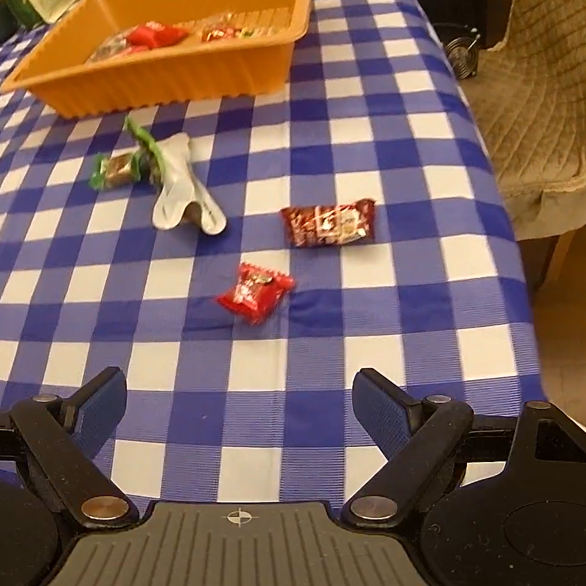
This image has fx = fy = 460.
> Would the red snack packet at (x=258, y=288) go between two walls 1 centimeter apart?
no
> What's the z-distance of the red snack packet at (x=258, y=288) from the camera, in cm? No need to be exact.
Somewhere near 23 centimeters.
